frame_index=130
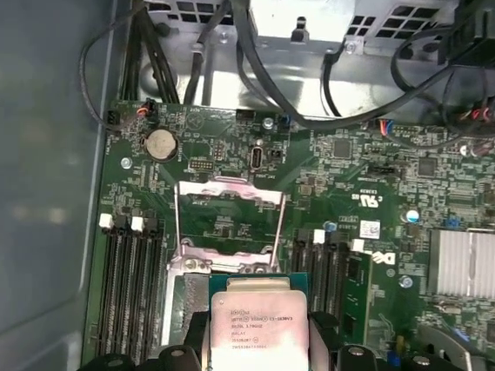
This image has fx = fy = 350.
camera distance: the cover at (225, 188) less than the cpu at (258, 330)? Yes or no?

no

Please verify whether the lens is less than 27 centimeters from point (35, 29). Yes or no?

yes

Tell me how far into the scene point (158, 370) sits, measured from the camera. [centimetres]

The camera is separated from point (158, 370) by 10.4 centimeters.

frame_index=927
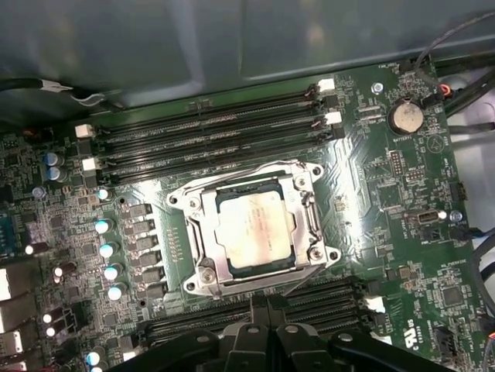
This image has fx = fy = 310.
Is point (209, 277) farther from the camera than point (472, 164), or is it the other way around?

Of point (209, 277) and point (472, 164), the more distant from the viewpoint is point (472, 164).

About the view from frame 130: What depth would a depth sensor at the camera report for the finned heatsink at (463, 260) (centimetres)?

The depth of the finned heatsink at (463, 260) is 22.0 centimeters.

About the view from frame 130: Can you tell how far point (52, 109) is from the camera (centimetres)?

Point (52, 109) appears at a camera distance of 17.5 centimeters.

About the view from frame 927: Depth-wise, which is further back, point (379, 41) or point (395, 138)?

Of the pair point (379, 41) and point (395, 138), the one farther out is point (395, 138).

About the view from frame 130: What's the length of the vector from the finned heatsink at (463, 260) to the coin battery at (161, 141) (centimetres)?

The estimated distance from the coin battery at (161, 141) to the finned heatsink at (463, 260) is 21.0 centimeters.

